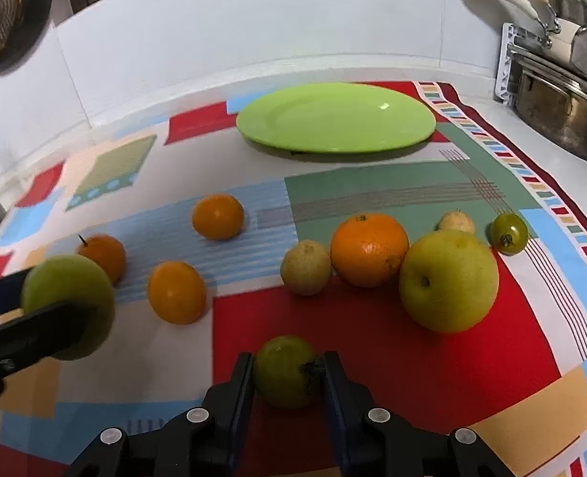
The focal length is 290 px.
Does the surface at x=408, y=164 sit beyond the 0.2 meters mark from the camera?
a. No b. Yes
b
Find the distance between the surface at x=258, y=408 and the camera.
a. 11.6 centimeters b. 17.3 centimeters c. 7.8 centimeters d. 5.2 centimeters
a
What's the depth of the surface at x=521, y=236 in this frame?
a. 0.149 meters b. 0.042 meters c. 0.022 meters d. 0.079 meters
a
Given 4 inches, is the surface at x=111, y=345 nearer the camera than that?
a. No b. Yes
a
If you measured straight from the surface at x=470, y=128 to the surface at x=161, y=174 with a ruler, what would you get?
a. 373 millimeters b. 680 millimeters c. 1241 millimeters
a
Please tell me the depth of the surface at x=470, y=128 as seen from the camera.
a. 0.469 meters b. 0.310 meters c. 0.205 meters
b
